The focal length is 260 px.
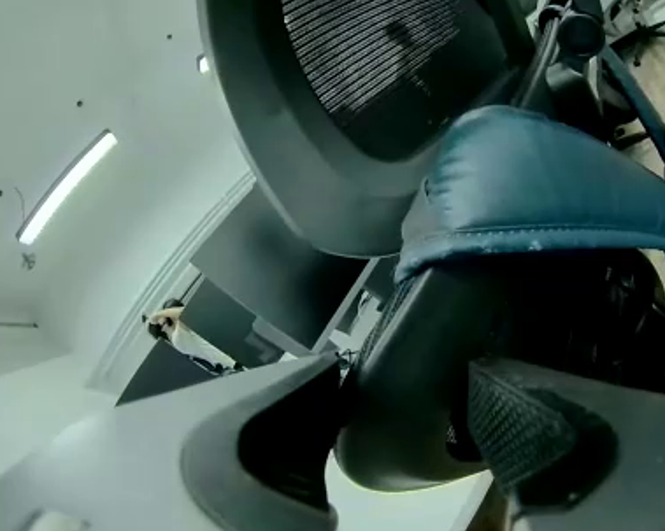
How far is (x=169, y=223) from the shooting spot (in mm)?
3053

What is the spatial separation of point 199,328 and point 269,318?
1.582 ft

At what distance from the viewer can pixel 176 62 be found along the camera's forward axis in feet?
7.178

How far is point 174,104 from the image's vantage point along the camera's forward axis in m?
2.554

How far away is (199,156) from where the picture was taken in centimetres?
300.8

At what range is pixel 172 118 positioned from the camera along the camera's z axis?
263.6cm

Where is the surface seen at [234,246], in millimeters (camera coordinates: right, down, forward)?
(-195, -36, 530)

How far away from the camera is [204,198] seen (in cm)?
313.7

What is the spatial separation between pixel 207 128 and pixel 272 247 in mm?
3234

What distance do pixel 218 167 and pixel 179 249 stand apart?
108.1cm

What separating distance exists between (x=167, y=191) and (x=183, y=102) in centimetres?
103.1

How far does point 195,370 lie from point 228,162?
115.94 inches

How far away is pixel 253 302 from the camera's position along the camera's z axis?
20.25 inches

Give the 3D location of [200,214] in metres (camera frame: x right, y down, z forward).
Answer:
(-1.610, -0.579, 3.155)

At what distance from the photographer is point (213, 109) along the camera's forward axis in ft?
9.543

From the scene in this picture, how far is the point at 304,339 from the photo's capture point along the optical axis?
20.07 inches

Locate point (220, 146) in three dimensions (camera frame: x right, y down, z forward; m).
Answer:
(-1.442, -1.424, 3.091)
